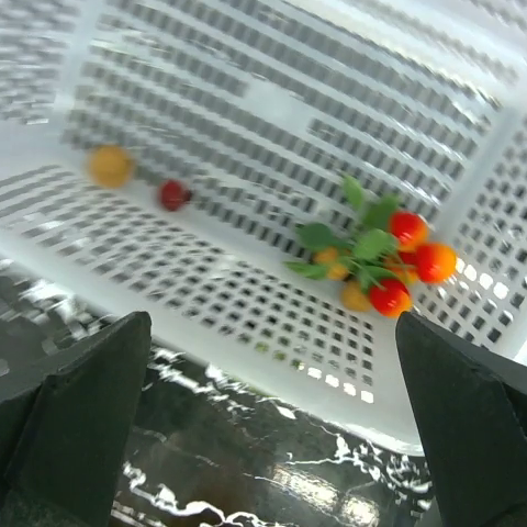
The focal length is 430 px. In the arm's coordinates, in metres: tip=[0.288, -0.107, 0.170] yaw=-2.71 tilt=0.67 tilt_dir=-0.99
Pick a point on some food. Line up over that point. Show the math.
Food: pixel (389, 296)
Spot straight below the gripper: (302, 248)
Error right in the picture ≈ 0.056 m
Error up in the picture ≈ -0.024 m
Picture right, in the arm's axes = (cos(yaw), sin(yaw)) = (cos(-2.71), sin(-2.71)) = (-0.908, -0.418)
Picture up, in the arm's axes = (-sin(yaw), cos(yaw)) = (0.418, -0.908)
Move = error right × picture right + error up × picture up = 0.056 × (-0.908, -0.418) + (-0.024) × (0.418, -0.908) = (-0.061, -0.002) m
New position = tip + move = (0.288, -0.107) + (-0.061, -0.002) = (0.227, -0.109) m
Length of the move = √((-0.061)² + (-0.002)²) = 0.061 m
Lined up before the move (within 0.02 m)? 0.061 ≥ 0.02, so no
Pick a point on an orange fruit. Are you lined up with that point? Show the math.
Orange fruit: pixel (111, 165)
Spot straight below the gripper: (302, 248)
Error right in the picture ≈ -0.124 m
Error up in the picture ≈ 0.058 m
Picture right, in the arm's axes = (cos(yaw), sin(yaw)) = (cos(-2.71), sin(-2.71)) = (-0.908, -0.418)
Picture up, in the arm's axes = (-sin(yaw), cos(yaw)) = (0.418, -0.908)
Move = error right × picture right + error up × picture up = -0.124 × (-0.908, -0.418) + 0.058 × (0.418, -0.908) = (0.137, -0.001) m
New position = tip + move = (0.288, -0.107) + (0.137, -0.001) = (0.425, -0.108) m
Length of the move = √(0.137² + (-0.001)²) = 0.137 m
Lined up (within 0.02 m)? 0.137 ≥ 0.02, so no
